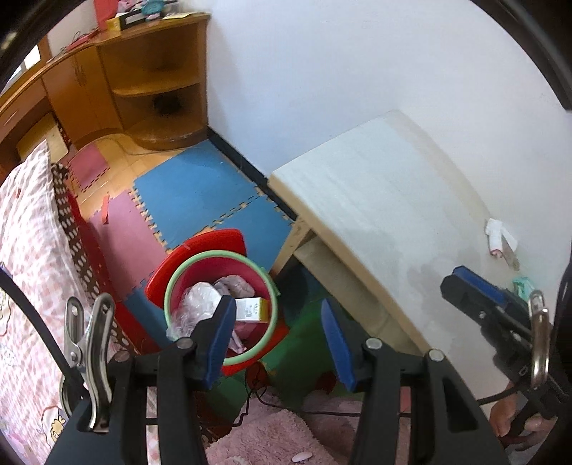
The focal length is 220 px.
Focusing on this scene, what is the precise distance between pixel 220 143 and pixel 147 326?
1.045m

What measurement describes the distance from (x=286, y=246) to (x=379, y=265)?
20.9cm

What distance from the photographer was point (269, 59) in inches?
20.84

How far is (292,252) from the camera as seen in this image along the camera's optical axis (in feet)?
1.325

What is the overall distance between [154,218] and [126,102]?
775 millimetres

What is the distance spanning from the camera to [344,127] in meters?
0.547

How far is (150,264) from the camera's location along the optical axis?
2.981ft

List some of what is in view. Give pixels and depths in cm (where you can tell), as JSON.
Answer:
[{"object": "small teal packet", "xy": [524, 286]}, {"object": "pale table", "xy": [375, 186], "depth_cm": 26.8}, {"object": "red waste bin", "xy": [200, 261], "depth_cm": 48.6}, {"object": "small white-and-yellow carton", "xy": [252, 309], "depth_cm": 46.8}, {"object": "foam floor mats", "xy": [200, 186], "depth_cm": 110.4}]

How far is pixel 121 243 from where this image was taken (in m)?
0.913

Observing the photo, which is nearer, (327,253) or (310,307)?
(327,253)

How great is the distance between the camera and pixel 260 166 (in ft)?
3.333

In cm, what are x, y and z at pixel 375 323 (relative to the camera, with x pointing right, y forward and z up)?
(19.4, 37.3, -15.5)

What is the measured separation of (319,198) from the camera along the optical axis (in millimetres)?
243

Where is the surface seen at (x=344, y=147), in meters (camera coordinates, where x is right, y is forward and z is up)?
(0.100, 0.285, 0.139)

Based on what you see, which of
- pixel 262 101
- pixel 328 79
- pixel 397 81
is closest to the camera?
pixel 397 81

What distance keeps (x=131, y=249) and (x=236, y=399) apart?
85.0cm

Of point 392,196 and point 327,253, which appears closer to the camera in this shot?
point 392,196

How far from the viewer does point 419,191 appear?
0.285m
